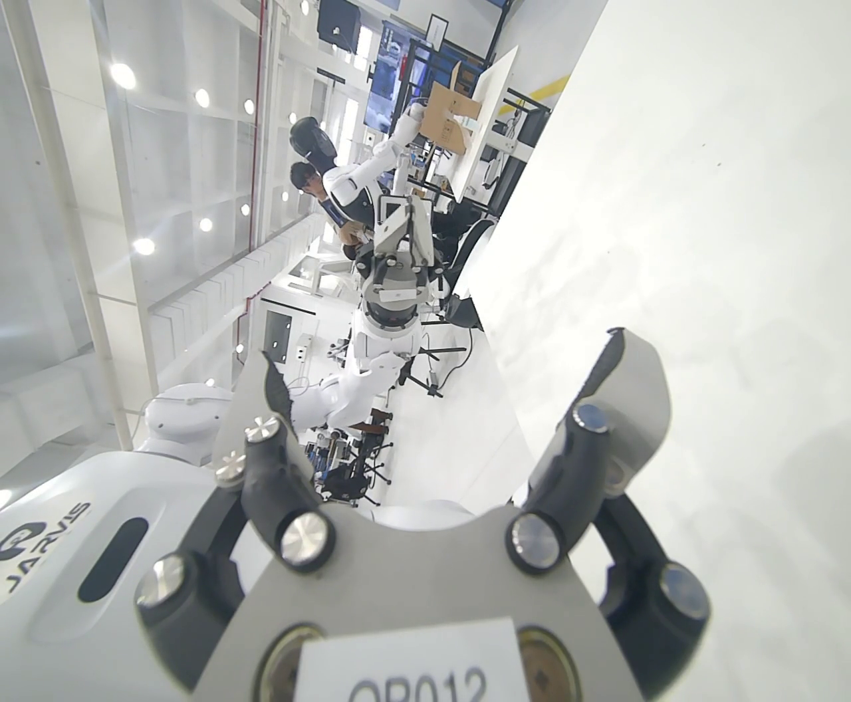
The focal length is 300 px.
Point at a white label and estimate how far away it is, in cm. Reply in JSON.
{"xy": [471, 661], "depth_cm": 4.2}
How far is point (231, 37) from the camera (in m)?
3.845
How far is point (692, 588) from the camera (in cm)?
5.9
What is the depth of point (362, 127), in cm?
484.3
